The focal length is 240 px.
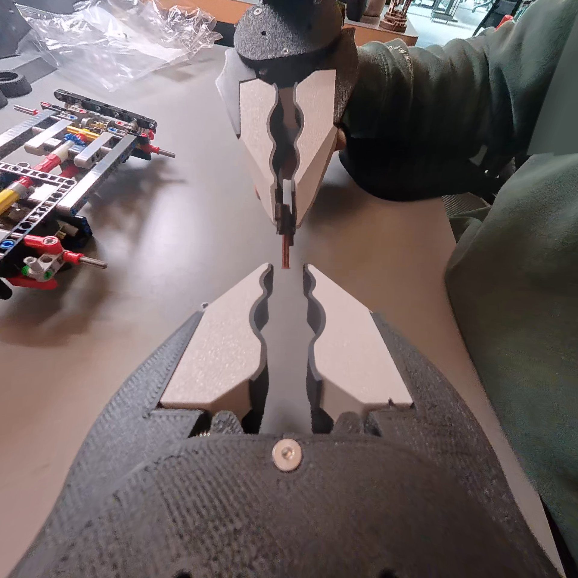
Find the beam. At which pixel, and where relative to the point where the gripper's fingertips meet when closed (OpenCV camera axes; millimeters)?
(286, 219), offset (-2, -28, -5)

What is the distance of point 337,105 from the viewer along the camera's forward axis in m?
0.149

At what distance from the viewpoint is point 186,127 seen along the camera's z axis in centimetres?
32.1

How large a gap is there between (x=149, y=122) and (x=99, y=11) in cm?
33.2

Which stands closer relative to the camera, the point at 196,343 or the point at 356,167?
the point at 196,343

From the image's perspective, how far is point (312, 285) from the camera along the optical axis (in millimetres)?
116

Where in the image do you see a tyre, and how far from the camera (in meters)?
[14, 82], 0.304 meters

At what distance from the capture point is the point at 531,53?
0.732ft

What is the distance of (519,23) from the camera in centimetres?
23.3

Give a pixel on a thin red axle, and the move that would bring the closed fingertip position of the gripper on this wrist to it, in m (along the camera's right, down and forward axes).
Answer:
(286, 254), offset (-0.002, -0.008, 0.003)

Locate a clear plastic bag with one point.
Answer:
[109,40]

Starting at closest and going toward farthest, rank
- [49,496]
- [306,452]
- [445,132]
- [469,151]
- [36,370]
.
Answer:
1. [306,452]
2. [49,496]
3. [36,370]
4. [445,132]
5. [469,151]

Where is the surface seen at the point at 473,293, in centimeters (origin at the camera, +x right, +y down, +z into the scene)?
(14.9, 0.4, 19.5)

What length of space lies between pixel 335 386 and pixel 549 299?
0.173m

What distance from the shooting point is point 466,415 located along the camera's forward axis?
0.061 metres

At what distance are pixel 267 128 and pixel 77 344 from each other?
0.188 metres

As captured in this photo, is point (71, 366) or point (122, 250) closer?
point (71, 366)

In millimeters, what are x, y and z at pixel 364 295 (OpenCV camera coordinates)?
(65, 6, 208)

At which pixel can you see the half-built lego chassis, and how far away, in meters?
[47, 175], 0.173 meters

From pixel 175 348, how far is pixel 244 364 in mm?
24

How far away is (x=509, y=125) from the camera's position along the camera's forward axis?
0.879 feet

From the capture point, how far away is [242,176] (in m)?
0.278
